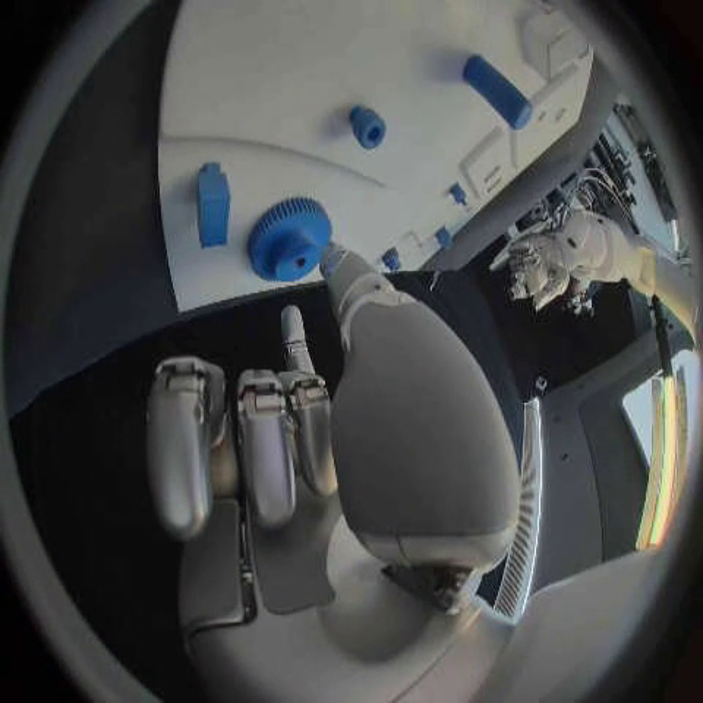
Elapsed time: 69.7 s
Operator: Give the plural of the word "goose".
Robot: The plural is "geese".
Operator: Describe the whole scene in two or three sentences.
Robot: A wide-angle view looks past a grey robotic hand toward a white surface holding several blue parts, including a gear, a block and some cylindrical pieces. One of the hand's digits reaches close to the gear. On the right, another robotic hand and arm can be seen against a dark background, with a bright strip of light below it.
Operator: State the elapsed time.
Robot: The elapsed time is 69.7 s.
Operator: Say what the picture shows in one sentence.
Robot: A grey robotic hand is held near a white surface with blue plastic parts on it, while a second robotic hand is visible to the right.
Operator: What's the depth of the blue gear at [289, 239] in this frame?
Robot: 11.7 cm
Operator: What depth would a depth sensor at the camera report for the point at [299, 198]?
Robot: 10.8 cm
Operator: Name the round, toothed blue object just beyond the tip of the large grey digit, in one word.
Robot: Gear
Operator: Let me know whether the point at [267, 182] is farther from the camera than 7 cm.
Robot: yep
